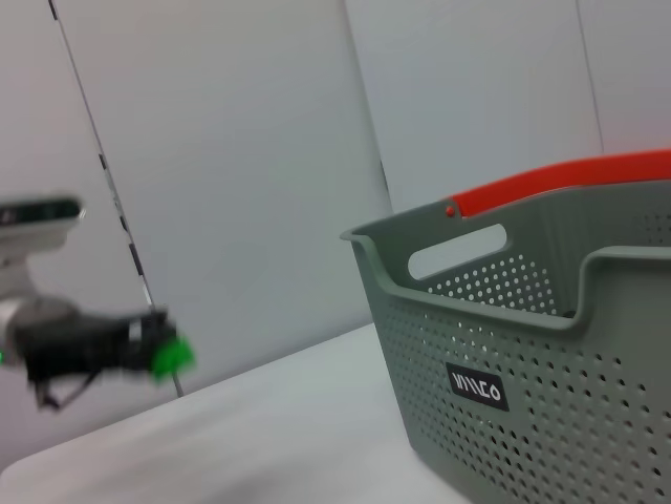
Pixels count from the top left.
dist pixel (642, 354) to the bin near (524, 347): 7.0 centimeters.
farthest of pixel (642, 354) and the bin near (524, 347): The bin near (524, 347).
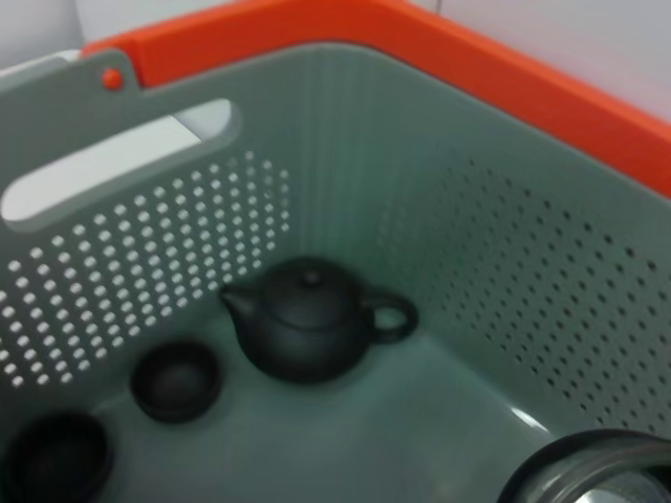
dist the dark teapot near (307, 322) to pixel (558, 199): 14.8 centimeters.
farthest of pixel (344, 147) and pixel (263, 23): Pixel (344, 147).
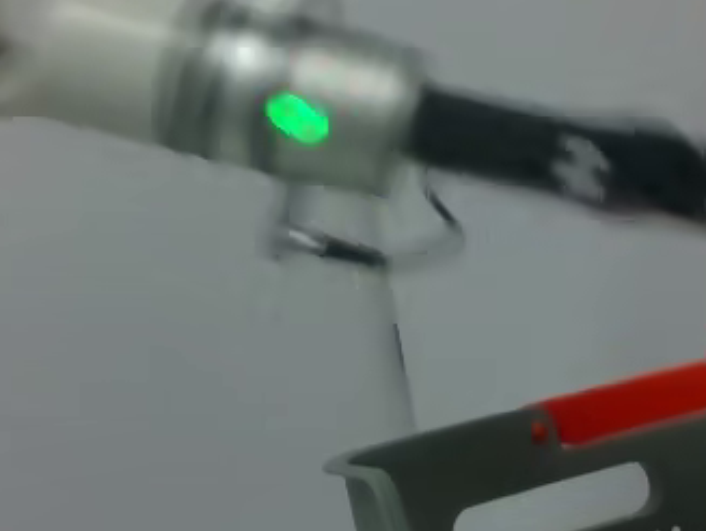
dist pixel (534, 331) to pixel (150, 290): 26.5 centimeters.
